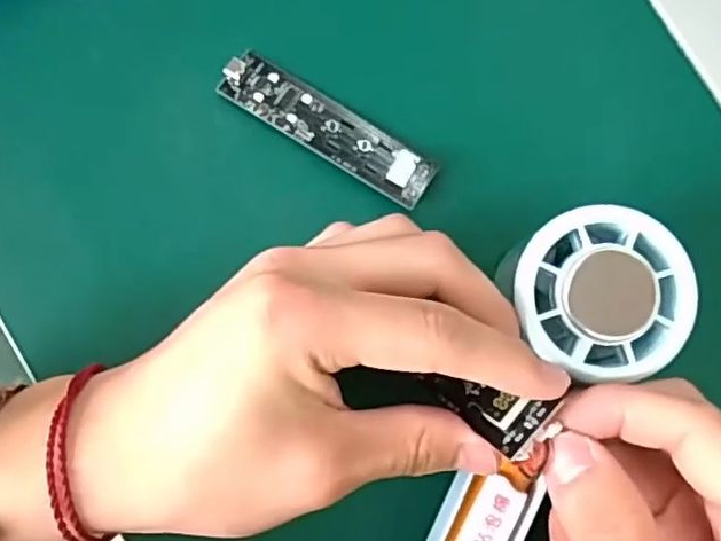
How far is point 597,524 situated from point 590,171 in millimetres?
167

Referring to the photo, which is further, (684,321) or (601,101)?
(601,101)

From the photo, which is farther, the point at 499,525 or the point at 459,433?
the point at 499,525

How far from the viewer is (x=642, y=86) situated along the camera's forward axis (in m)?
0.31

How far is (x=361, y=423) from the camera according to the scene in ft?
0.68

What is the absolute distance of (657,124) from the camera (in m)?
0.31

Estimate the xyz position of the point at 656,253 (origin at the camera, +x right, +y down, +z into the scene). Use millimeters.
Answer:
(96, -5, 233)

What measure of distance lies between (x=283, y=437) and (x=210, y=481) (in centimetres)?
2.4

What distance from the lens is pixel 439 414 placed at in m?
0.22

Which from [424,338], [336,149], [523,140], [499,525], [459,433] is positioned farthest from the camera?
[523,140]

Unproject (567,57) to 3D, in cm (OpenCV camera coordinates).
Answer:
(9.0, -9.2, 31.3)

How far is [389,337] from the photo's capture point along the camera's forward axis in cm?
19.3

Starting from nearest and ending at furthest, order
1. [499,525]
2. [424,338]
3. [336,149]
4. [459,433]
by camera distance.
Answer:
[424,338] < [459,433] < [499,525] < [336,149]

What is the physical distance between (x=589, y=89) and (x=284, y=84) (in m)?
0.13

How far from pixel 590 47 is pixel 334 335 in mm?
198

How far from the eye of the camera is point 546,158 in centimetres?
31.6

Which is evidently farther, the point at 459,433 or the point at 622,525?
the point at 459,433

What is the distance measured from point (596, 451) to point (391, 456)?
60 millimetres

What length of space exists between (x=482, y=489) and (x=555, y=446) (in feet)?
0.13

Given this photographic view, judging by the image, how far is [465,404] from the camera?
228mm

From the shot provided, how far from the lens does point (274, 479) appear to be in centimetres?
20.1

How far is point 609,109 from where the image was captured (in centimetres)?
31.3

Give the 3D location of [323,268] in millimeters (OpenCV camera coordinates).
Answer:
(-11, 0, 207)
